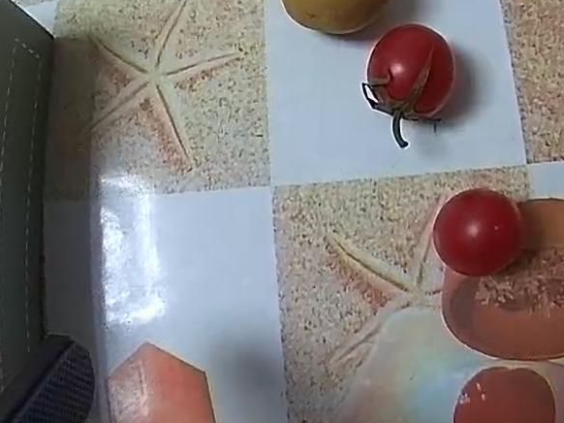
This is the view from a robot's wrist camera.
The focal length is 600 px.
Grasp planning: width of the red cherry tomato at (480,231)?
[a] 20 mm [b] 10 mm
a

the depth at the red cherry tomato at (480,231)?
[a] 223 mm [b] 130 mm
b

